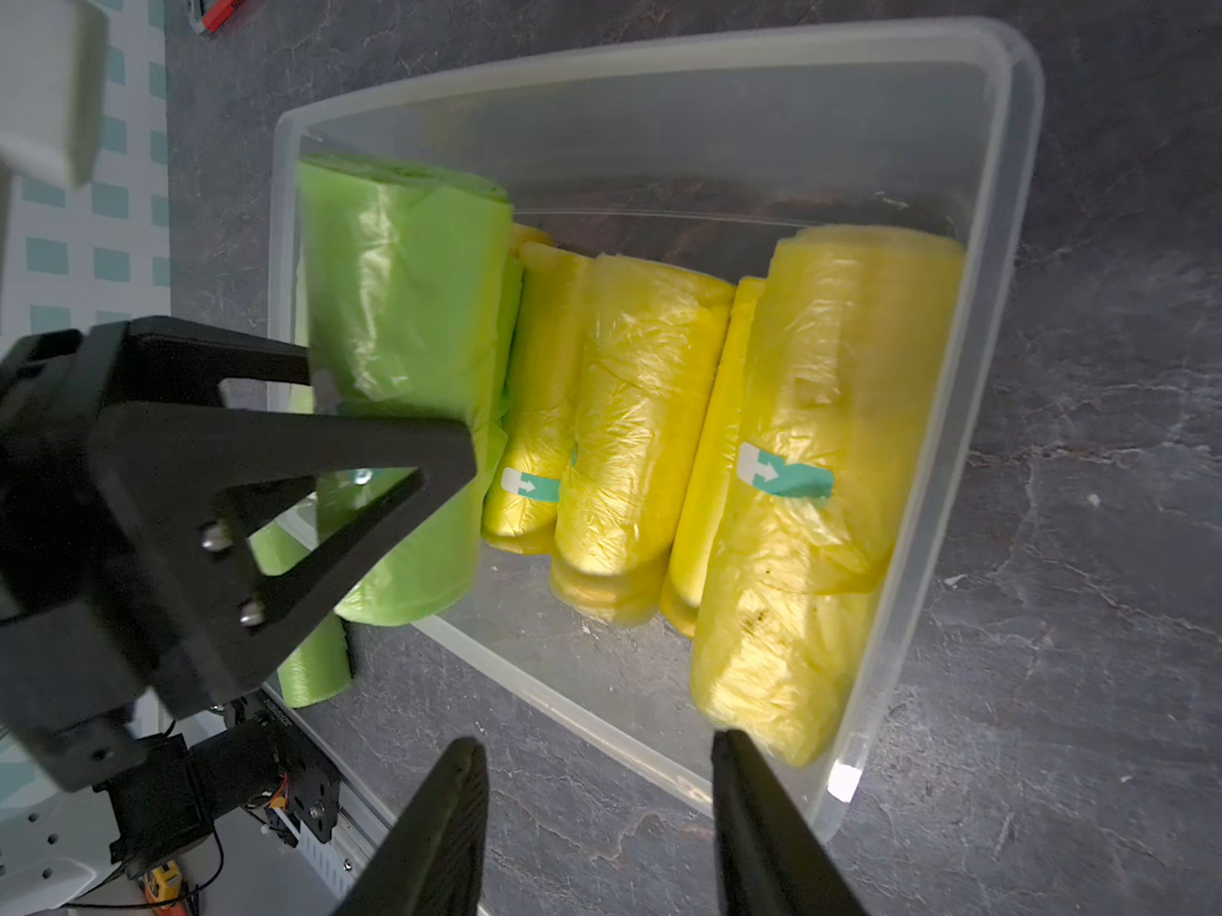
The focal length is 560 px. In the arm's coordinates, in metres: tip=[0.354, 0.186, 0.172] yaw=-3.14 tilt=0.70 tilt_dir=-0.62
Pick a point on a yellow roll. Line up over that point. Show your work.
Yellow roll: pixel (719, 432)
Where the gripper would land: (752, 634)
Offset right in the image ≈ -0.028 m
Offset up in the image ≈ 0.052 m
Image right, in the arm's axes = (cos(yaw), sin(yaw)) = (cos(-3.14), sin(-3.14)) = (-1.000, -0.002)
Image up, in the arm's axes = (-sin(yaw), cos(yaw)) = (0.002, -1.000)
Move = offset right * image right + offset up * image up = -0.028 * (-1.000, -0.002) + 0.052 * (0.002, -1.000) = (0.028, -0.052) m
Goal = tip + move = (0.354, 0.186) + (0.028, -0.052) = (0.382, 0.134) m
Distance to move = sqrt(0.028^2 + (-0.052)^2) = 0.059 m
Lined up before moving (within 0.02 m)? 0.059 >= 0.02, so no
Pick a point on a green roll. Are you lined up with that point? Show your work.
Green roll: pixel (404, 227)
Where the gripper would land: (752, 634)
Offset right in the image ≈ -0.067 m
Offset up in the image ≈ 0.100 m
Image right, in the arm's axes = (cos(yaw), sin(yaw)) = (cos(-3.14), sin(-3.14)) = (-1.000, -0.002)
Image up, in the arm's axes = (-sin(yaw), cos(yaw)) = (0.002, -1.000)
Move = offset right * image right + offset up * image up = -0.067 * (-1.000, -0.002) + 0.100 * (0.002, -1.000) = (0.067, -0.100) m
Goal = tip + move = (0.354, 0.186) + (0.067, -0.100) = (0.421, 0.086) m
Distance to move = sqrt(0.067^2 + (-0.100)^2) = 0.120 m
Lined up (within 0.02 m)? 0.120 >= 0.02, so no
